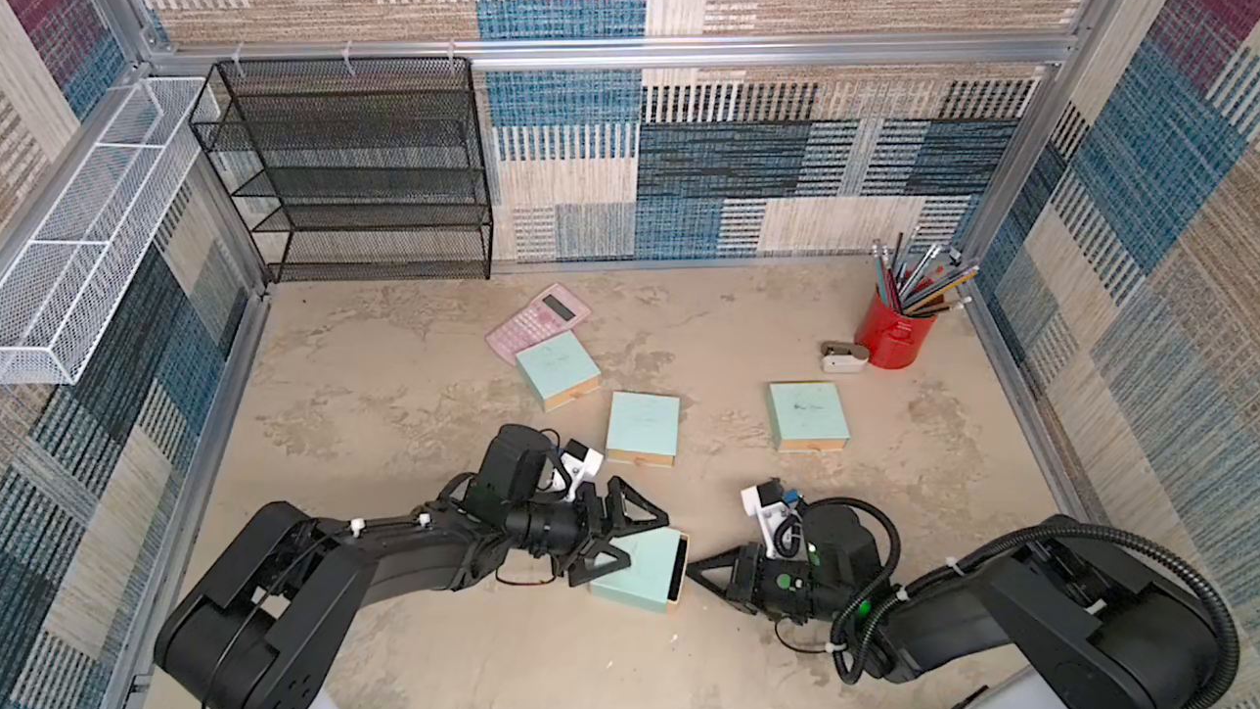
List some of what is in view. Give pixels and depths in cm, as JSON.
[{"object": "pink calculator", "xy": [554, 310], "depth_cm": 114.7}, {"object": "red pencil cup", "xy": [891, 339], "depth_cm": 103.9}, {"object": "black wire shelf rack", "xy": [321, 162], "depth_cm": 110.7}, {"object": "white tape dispenser", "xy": [836, 357], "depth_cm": 108.4}, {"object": "mint jewelry box near calculator", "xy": [558, 371], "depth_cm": 105.9}, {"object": "mint jewelry box", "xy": [805, 417], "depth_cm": 100.7}]
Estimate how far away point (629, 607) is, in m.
0.866
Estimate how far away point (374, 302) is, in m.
1.191
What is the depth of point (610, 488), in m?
0.800
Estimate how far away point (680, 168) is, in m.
1.135
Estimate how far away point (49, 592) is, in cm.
78.3
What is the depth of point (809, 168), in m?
1.146
